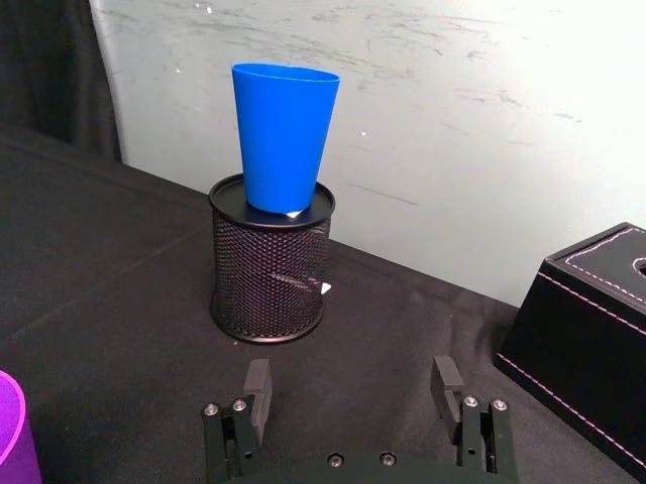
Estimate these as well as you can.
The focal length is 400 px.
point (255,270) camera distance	0.251 meters
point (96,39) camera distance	0.805 meters
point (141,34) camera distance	0.765 meters
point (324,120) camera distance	0.227 meters
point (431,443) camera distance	0.232 meters
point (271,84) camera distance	0.203 meters
